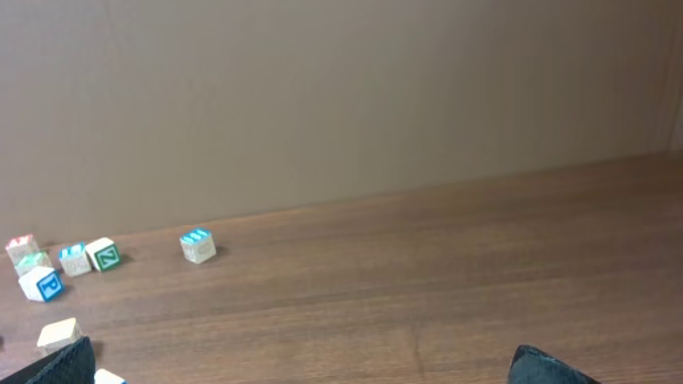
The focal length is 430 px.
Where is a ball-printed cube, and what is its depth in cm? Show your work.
Position in the image: (43, 286)
Opposite edges: (32, 269), (51, 298)
Apparent span = √((51 - 32)² + (298 - 269)²) = 35 px
Physical span ≈ 4.2 cm
Depth = focal length × physical span / apparent span = 430 × 4.2 / 35 = 51.6 cm
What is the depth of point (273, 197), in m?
0.632
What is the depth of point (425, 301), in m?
0.399
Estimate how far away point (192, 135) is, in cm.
59.2
